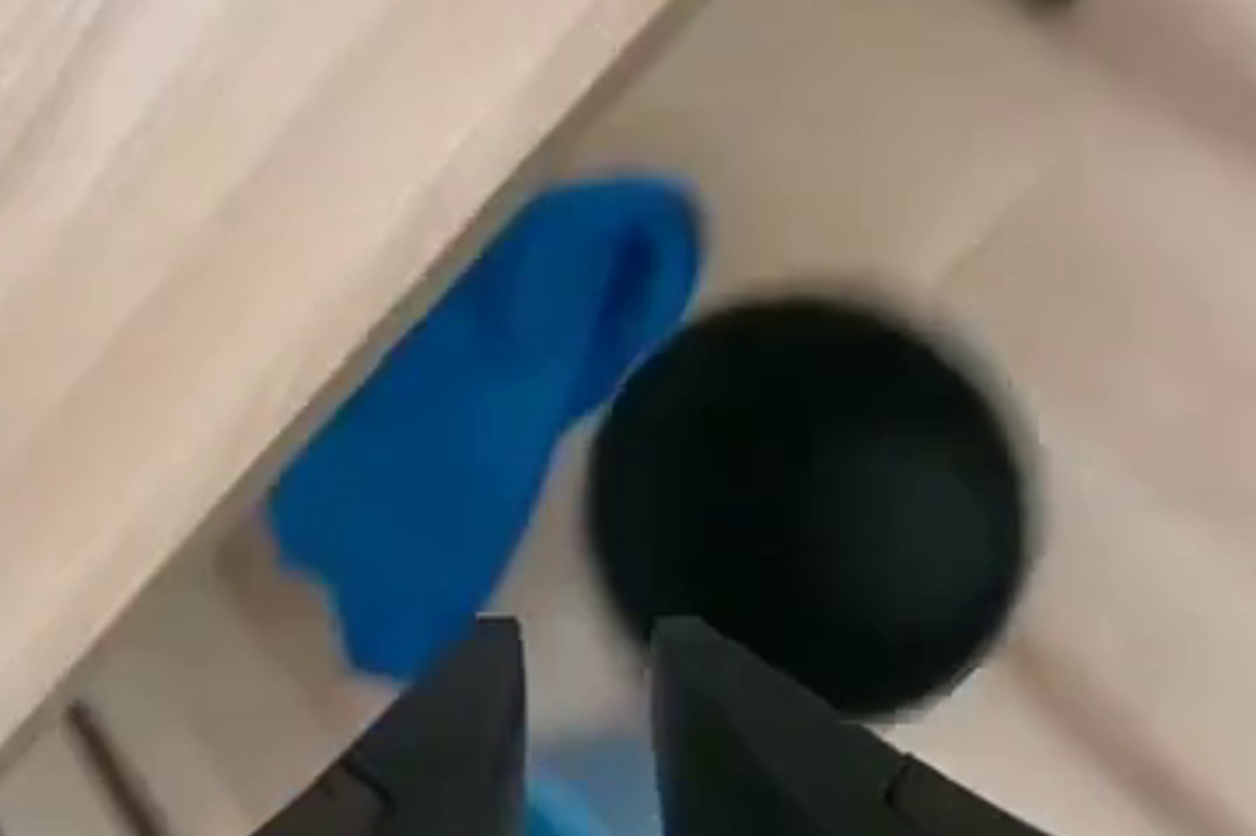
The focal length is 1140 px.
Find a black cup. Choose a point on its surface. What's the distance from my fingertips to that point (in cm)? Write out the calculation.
Where the fingertips would meet: at (607, 657), depth ≈ 10.9 cm
Black cup: at (816, 501), depth ≈ 19.4 cm
Ahead = object depth − fingertip depth = 19.4 − 10.9 = 8.5 cm
Right of the fingertips ≈ 4.4 cm
Down from the fingertips ≈ -1.2 cm
Straight-line distance = √(ahead² + right² + down²) = √(8.5² + 4.4² + (-1.2)²) = 9.6 cm
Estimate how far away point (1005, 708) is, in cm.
29.3
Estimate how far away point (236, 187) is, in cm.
22.9
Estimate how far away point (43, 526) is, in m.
0.248
